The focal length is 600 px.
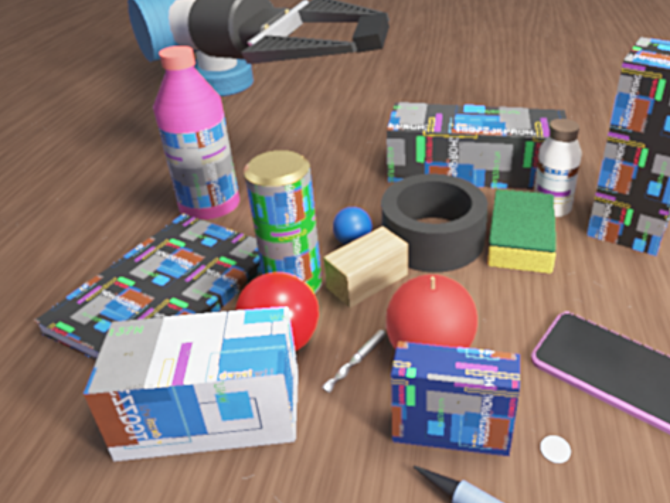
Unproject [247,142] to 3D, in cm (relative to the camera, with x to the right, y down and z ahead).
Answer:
(-11.6, -14.7, 81.8)

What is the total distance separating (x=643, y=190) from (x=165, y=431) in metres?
0.457

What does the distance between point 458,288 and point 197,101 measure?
322mm

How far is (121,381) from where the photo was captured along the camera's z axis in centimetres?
41.5

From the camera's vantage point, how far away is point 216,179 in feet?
2.152

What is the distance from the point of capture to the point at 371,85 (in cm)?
94.5

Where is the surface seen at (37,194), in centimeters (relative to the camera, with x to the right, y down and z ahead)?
(-34.1, -6.8, 74.5)

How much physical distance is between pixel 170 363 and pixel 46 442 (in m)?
0.126

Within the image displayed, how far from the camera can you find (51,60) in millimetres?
1101

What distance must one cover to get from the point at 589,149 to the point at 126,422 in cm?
61.6

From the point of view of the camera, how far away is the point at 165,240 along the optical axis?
63.2cm

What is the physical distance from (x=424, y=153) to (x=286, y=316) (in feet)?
1.027

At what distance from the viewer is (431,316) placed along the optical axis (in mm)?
451

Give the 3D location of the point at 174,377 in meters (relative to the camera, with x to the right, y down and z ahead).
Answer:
(-0.101, 0.080, 0.413)

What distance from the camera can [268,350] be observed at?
42.4 cm

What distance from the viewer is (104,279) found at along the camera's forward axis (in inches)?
23.23

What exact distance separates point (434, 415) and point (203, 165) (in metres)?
0.364

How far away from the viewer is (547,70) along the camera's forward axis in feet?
3.152
